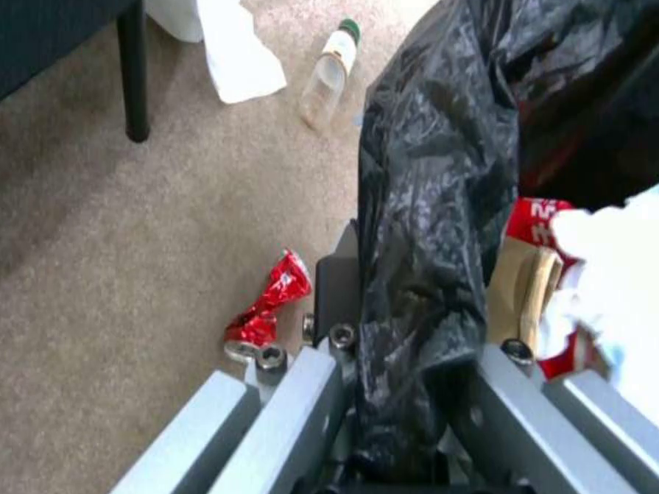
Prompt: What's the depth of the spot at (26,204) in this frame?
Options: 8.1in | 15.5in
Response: 15.5in

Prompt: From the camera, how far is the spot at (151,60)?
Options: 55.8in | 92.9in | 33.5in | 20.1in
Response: 20.1in

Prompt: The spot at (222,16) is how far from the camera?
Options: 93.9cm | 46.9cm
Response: 46.9cm

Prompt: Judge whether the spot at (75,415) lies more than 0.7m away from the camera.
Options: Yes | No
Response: No

